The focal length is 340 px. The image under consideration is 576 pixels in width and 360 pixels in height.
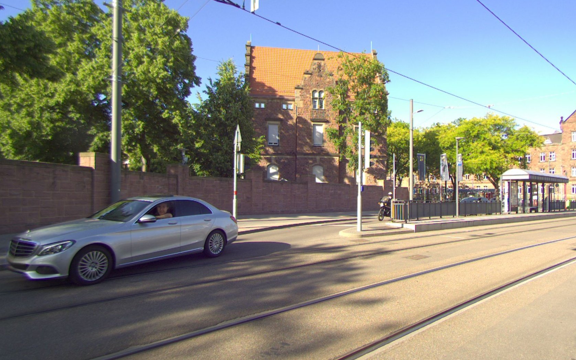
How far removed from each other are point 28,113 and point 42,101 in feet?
8.06

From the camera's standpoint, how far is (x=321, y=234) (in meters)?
11.8

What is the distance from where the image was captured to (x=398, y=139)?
6022cm

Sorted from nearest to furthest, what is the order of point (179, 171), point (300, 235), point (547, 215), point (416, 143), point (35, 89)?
point (300, 235) → point (179, 171) → point (547, 215) → point (35, 89) → point (416, 143)

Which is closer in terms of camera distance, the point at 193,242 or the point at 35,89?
the point at 193,242

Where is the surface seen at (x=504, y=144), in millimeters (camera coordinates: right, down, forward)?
(30538, -4797, 46443)

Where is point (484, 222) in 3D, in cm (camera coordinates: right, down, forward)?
(1030, 212, 1724)

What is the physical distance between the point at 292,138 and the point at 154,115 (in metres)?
15.7

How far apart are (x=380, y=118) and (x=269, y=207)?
18686mm

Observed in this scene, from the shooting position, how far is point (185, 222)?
7524 mm

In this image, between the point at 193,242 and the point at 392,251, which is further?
the point at 392,251

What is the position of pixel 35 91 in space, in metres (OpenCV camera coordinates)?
(-20.09, -6.72, 28.35)

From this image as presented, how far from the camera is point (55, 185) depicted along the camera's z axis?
11.9m

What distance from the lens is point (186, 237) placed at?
24.7ft

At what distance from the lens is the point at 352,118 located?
113ft

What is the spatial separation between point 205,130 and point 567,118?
86.7 meters

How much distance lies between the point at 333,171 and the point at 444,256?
32.7m

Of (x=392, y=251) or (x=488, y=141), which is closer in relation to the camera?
(x=392, y=251)

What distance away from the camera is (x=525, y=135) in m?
45.3

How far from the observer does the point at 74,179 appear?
496 inches

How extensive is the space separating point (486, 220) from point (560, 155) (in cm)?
7828

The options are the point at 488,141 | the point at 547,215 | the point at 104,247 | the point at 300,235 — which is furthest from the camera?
the point at 488,141

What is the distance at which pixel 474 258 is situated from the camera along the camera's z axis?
302 inches
